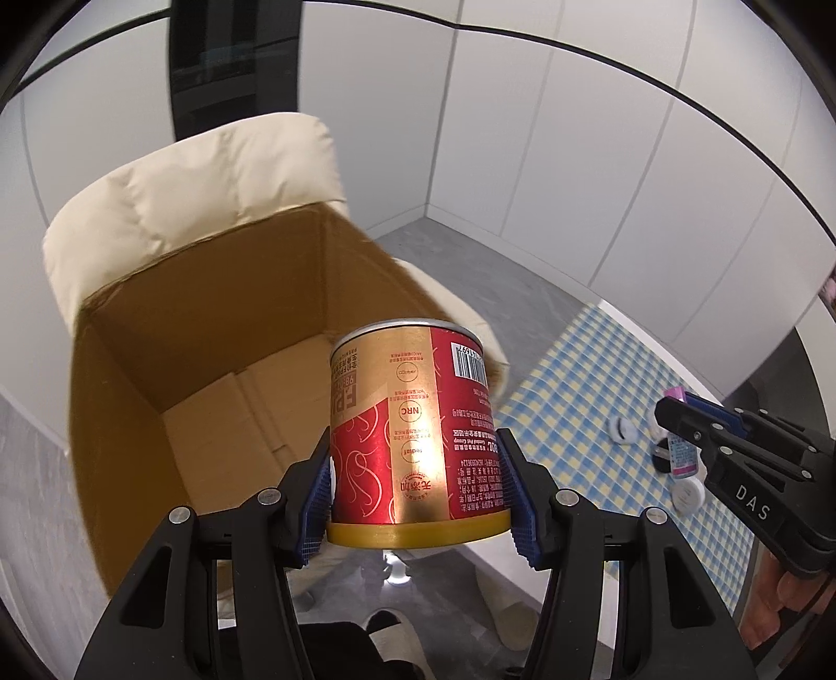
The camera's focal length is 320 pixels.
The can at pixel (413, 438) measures 5 cm across.
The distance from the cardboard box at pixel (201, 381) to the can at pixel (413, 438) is 40 cm.
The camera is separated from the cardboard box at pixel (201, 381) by 36 cm.
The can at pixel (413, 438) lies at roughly 8 cm from the camera.
